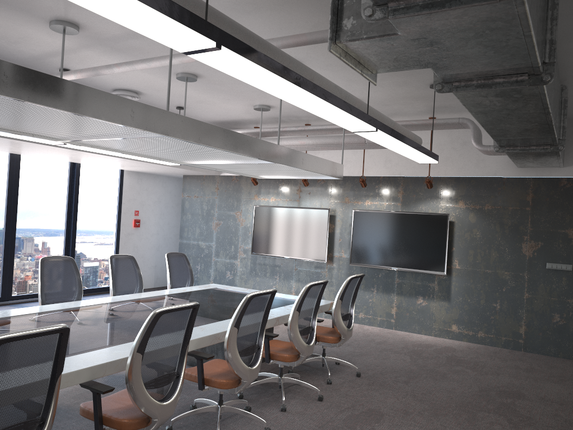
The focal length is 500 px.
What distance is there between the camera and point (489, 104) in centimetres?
377

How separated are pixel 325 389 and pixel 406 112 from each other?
13.4ft

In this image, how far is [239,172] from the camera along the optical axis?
6.77m

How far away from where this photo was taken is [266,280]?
9.48 m

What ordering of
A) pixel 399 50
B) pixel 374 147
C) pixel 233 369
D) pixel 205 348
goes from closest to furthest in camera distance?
pixel 399 50
pixel 233 369
pixel 205 348
pixel 374 147

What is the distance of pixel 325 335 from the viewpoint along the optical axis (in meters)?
5.45

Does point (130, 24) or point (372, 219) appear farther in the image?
point (372, 219)

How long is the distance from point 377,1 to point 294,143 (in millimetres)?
5087

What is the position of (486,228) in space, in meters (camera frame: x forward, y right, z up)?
(7.52, 3.03, -0.21)

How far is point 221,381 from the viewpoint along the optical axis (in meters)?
3.76

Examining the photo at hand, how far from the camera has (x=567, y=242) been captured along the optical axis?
697cm

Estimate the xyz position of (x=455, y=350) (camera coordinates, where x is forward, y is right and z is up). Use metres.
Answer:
(7.06, 2.40, -1.92)

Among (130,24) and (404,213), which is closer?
(130,24)

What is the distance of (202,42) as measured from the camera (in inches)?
84.4

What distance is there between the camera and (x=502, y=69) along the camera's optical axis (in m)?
2.96

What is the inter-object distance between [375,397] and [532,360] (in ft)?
10.0

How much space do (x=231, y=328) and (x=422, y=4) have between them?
8.43 feet

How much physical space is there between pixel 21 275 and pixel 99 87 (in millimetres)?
4002

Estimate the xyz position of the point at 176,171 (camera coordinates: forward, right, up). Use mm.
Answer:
(9865, -2186, 862)

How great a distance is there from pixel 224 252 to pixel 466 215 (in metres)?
4.74

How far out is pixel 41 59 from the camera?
18.3 ft

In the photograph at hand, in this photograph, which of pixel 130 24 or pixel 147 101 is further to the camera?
pixel 147 101

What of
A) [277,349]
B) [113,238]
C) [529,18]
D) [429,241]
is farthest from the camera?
[113,238]
